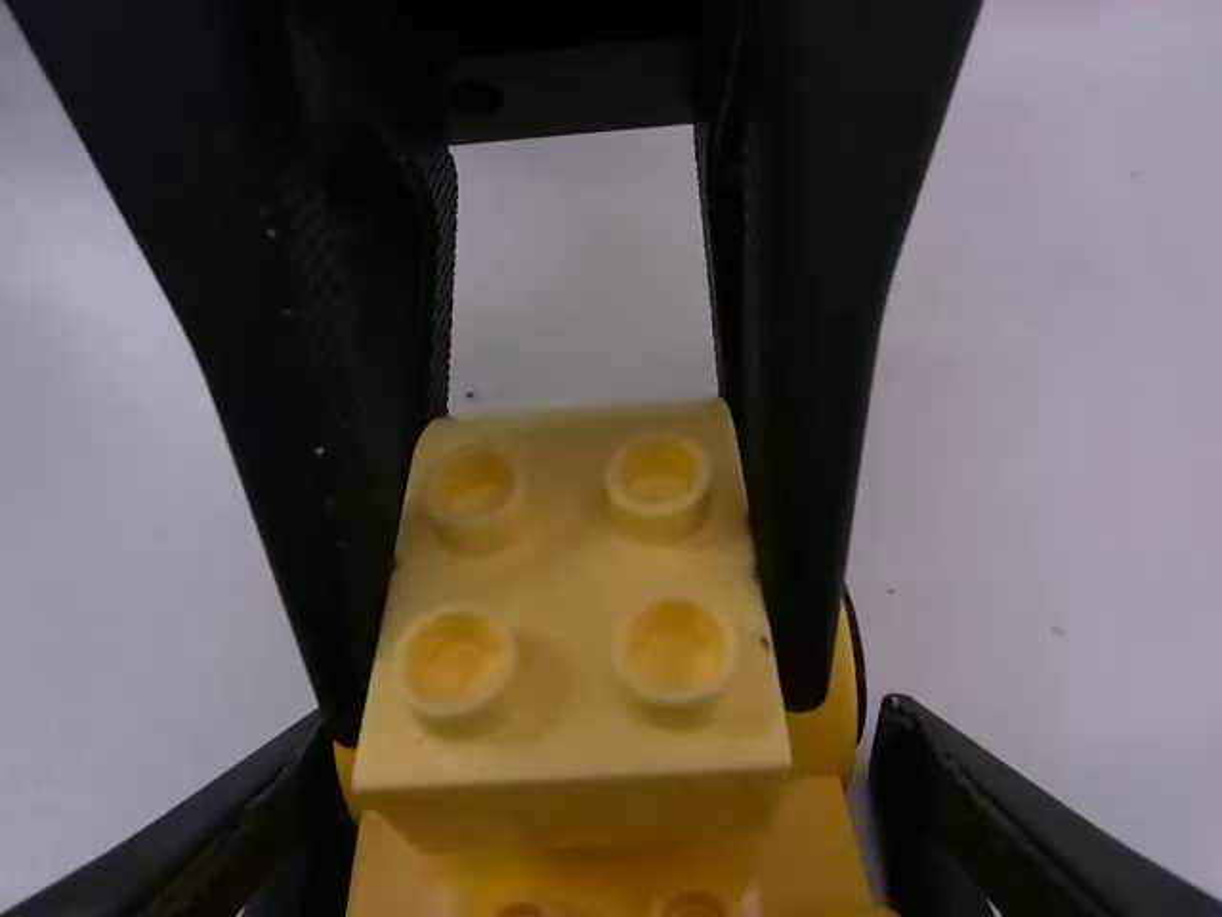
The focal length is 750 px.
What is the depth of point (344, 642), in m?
0.064
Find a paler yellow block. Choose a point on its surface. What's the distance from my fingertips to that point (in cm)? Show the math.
Where the fingertips would meet: at (619, 741), depth: about 9.5 cm
Paler yellow block: at (575, 688), depth: about 6.2 cm
Forward = object depth - fingertip depth = 6.2 - 9.5 = -3.3 cm
Right of the fingertips: about -0.4 cm
Down from the fingertips: about -1.7 cm
Total distance = sqrt(forward^2 + right^2 + down^2) = sqrt((-3.3)^2 + (-0.4)^2 + (-1.7)^2) = 3.7 cm
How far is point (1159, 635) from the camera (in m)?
0.112
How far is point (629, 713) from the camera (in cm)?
6.1
